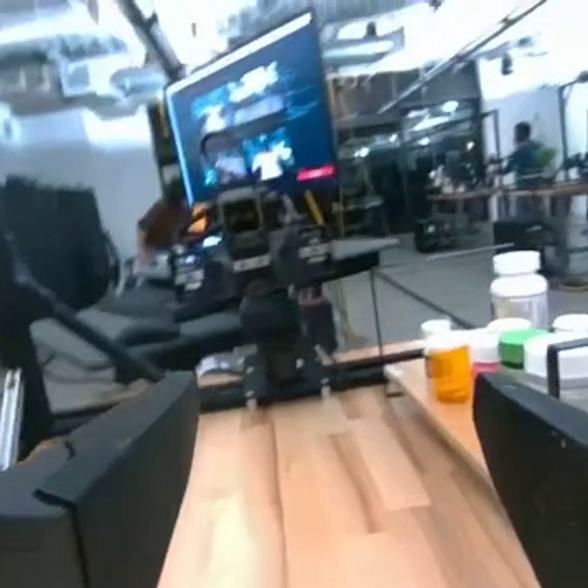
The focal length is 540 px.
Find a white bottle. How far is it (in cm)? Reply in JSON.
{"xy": [518, 287], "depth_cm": 63.0}
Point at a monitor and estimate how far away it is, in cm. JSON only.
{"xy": [251, 121], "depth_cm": 127.1}
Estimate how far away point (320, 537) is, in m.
0.46
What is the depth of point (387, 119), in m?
5.33
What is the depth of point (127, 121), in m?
4.51
